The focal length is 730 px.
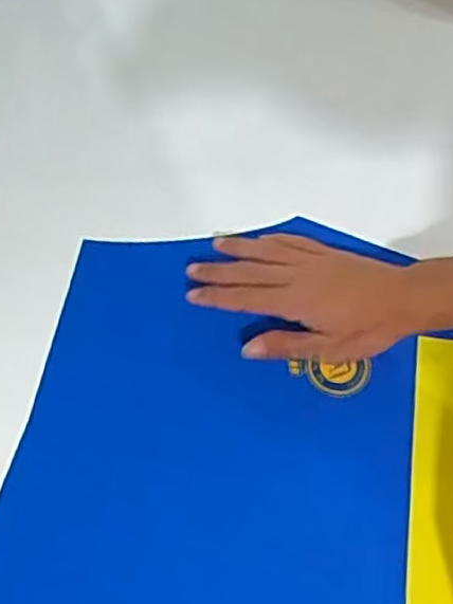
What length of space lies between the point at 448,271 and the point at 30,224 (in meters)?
0.37

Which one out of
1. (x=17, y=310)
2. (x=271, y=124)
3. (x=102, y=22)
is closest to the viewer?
(x=17, y=310)

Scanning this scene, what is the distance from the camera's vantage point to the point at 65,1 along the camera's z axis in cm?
80.1

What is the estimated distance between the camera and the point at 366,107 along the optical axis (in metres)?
0.72

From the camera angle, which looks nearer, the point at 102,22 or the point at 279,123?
the point at 279,123

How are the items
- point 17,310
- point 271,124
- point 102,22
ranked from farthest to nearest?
point 102,22 → point 271,124 → point 17,310

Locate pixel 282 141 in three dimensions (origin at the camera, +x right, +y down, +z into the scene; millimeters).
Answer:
(54, -157, 700)

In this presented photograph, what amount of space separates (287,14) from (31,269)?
38.5cm

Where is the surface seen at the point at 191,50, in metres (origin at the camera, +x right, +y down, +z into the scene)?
(-0.036, -0.254, 0.721)

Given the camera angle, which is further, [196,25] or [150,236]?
[196,25]

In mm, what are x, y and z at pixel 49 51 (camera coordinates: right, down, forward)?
(-193, -274, 775)

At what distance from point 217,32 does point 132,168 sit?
0.19 meters

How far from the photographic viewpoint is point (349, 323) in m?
0.54

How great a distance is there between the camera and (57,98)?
72.6cm

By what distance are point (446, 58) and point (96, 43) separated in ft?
1.20

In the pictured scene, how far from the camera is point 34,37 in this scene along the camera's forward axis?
2.585ft

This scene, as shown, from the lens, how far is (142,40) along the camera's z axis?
0.75m

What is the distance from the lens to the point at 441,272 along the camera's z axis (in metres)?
0.52

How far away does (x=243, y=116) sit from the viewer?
2.301 ft

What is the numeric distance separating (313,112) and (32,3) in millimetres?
352

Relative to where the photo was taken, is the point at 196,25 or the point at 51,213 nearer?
the point at 51,213

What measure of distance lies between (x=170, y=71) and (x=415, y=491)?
0.45 m

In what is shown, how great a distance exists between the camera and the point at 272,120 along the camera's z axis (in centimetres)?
70.5
